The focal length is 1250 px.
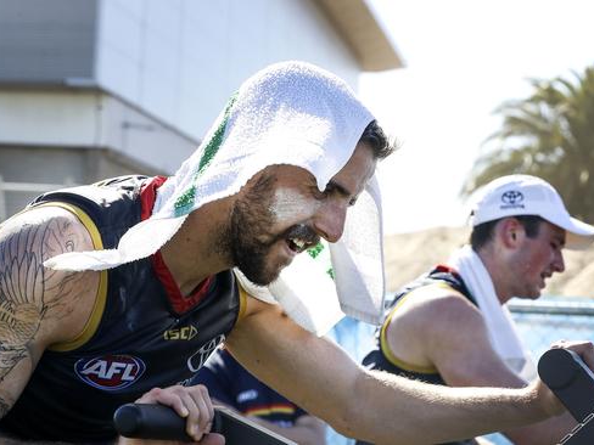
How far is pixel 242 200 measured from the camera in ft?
10.0

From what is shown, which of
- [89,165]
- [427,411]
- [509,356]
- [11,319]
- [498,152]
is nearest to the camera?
[11,319]

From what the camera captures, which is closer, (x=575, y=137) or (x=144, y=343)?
(x=144, y=343)

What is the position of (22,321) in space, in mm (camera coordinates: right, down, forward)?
(-616, 223, 2787)

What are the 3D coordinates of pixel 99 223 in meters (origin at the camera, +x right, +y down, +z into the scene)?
(-0.47, 0.00, 2.98)

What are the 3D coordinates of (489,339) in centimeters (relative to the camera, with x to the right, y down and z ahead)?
(73, 45, 476)

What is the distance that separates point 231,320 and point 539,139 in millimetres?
21803

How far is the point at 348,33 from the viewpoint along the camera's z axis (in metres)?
33.9

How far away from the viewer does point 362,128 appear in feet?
10.0

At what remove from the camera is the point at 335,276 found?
11.7 ft

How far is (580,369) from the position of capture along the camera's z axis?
2813mm

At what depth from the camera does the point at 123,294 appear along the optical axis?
3025mm

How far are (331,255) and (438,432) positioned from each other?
0.59 m

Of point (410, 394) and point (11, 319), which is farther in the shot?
point (410, 394)

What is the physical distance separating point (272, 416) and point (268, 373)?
6.24 feet

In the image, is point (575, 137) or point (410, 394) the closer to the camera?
point (410, 394)

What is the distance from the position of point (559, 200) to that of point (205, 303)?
2.65m

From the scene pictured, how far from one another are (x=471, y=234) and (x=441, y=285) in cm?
64

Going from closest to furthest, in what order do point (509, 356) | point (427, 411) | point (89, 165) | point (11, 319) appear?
point (11, 319) < point (427, 411) < point (509, 356) < point (89, 165)

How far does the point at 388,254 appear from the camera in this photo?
25605 mm

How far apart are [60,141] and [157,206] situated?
17993 mm

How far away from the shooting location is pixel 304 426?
17.7 ft

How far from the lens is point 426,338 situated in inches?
187
